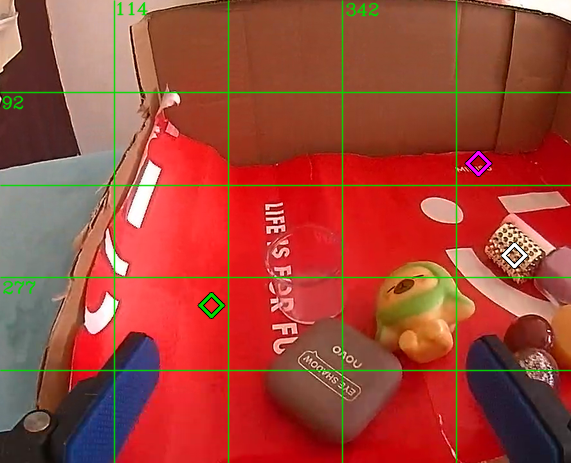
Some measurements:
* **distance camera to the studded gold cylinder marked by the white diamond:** 201 millimeters.
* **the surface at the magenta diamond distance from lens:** 312 millimeters.
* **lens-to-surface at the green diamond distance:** 204 millimeters.
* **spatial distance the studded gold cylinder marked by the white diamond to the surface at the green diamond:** 172 millimeters.
